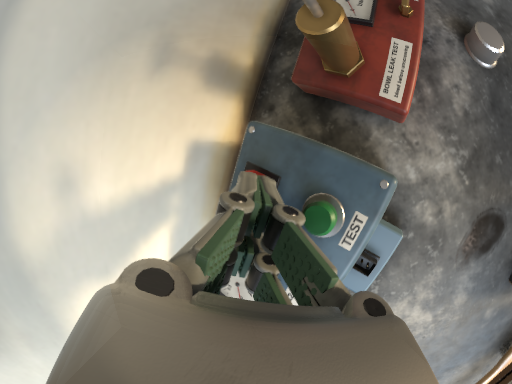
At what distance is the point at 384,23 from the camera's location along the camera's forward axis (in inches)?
4.70

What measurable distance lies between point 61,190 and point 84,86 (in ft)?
0.310

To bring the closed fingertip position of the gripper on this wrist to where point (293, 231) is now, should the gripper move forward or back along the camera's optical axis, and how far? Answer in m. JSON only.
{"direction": "back", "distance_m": 0.053}

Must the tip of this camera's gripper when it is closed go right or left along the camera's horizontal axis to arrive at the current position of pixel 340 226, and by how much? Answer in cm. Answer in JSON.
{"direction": "right", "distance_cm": 5.9}

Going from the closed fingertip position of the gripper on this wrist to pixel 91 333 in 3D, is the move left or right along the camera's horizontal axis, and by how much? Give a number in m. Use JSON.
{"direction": "left", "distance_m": 0.020}

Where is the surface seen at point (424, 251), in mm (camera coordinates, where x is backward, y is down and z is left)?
(-165, 69, -195)

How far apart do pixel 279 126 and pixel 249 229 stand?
0.649ft

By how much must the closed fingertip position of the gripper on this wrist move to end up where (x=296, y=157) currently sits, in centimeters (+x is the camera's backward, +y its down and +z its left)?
(-0.5, -4.0, -3.3)

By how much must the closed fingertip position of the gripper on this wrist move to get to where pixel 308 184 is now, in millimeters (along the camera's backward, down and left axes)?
(-2, -22, -40)

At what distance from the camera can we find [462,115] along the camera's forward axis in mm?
121

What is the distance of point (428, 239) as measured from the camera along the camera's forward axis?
162mm

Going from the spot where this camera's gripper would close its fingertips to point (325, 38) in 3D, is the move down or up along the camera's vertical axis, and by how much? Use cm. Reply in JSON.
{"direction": "up", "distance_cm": 12.4}

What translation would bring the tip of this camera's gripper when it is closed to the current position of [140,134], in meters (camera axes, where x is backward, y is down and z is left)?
(-0.042, -0.074, 0.110)

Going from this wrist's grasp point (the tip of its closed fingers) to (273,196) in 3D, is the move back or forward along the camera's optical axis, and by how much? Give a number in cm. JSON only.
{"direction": "back", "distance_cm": 2.6}

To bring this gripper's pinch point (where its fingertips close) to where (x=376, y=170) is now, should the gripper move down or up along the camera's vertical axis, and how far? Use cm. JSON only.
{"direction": "up", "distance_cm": 2.9}

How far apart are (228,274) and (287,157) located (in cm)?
8.6

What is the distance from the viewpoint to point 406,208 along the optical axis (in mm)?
178

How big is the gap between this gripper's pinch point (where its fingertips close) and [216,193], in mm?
189

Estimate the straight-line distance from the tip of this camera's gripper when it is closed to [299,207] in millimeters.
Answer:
37

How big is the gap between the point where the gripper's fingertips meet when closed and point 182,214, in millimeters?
171
